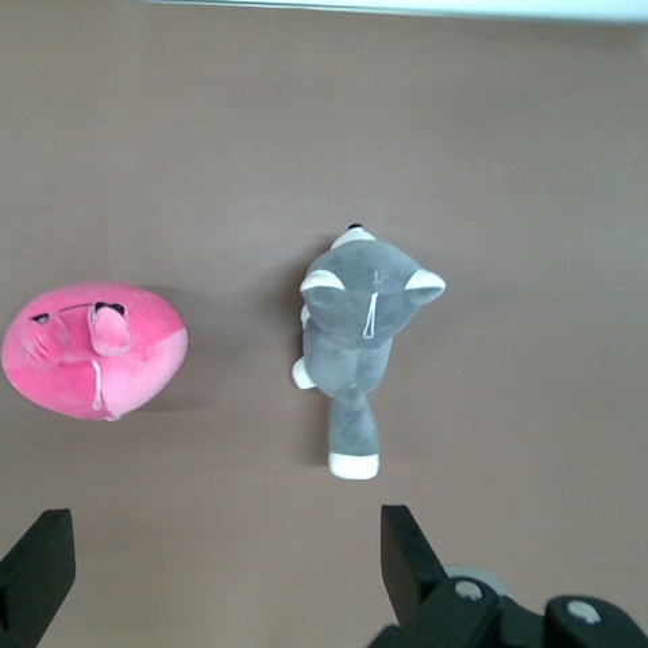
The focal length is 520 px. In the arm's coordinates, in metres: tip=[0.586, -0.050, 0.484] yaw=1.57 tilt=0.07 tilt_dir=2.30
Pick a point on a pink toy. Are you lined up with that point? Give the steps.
Pink toy: at (92, 350)
Where the gripper would land: (228, 348)
Offset right in the image ≈ -0.125 m
Offset up in the image ≈ 0.018 m
Image right, in the arm's axes = (cos(yaw), sin(yaw)) = (cos(1.57), sin(1.57)) = (0.001, 1.000)
Image up, in the arm's axes = (-sin(yaw), cos(yaw)) = (-1.000, 0.001)
Move = offset right · image right + offset up · image up = -0.125 · (0.001, 1.000) + 0.018 · (-1.000, 0.001) = (-0.018, -0.125) m
Target = tip + move = (0.586, -0.050) + (-0.018, -0.125) = (0.568, -0.175) m
Length of the move = √((-0.018)² + (-0.125)²) = 0.126 m
Lined up (within 0.02 m)? 0.126 ≥ 0.02, so no
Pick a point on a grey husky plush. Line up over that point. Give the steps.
Grey husky plush: at (365, 289)
Where the gripper would land: (228, 348)
Offset right in the image ≈ 0.130 m
Offset up in the image ≈ 0.070 m
Image right, in the arm's axes = (cos(yaw), sin(yaw)) = (cos(1.57), sin(1.57)) = (0.001, 1.000)
Image up, in the arm's axes = (-sin(yaw), cos(yaw)) = (-1.000, 0.001)
Move = offset right · image right + offset up · image up = 0.130 · (0.001, 1.000) + 0.070 · (-1.000, 0.001) = (-0.070, 0.130) m
Target = tip + move = (0.586, -0.050) + (-0.070, 0.130) = (0.516, 0.080) m
Length of the move = √((-0.070)² + 0.130²) = 0.148 m
Lined up to begin with (within 0.02 m)? 0.148 ≥ 0.02, so no
